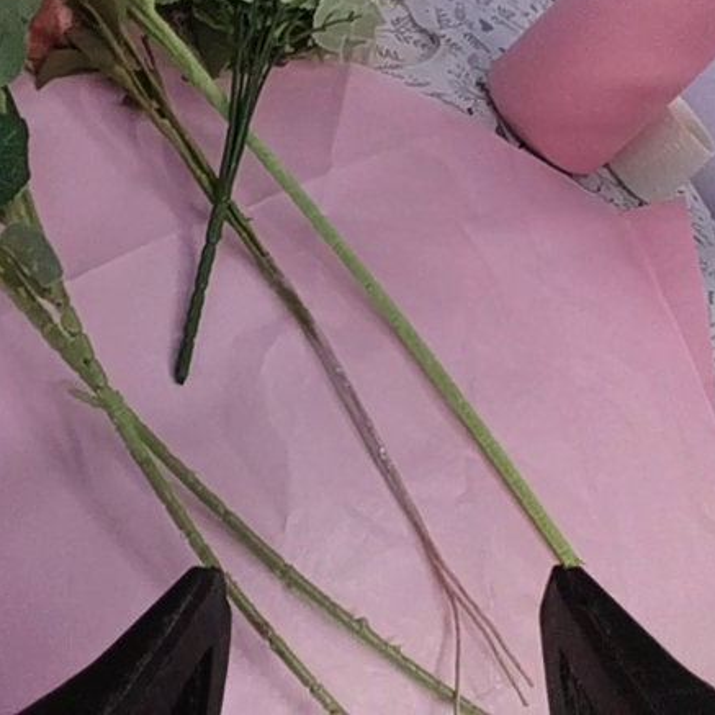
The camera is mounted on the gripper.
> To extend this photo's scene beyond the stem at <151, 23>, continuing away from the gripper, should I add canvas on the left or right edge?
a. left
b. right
a.
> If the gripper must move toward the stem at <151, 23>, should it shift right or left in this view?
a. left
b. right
a.
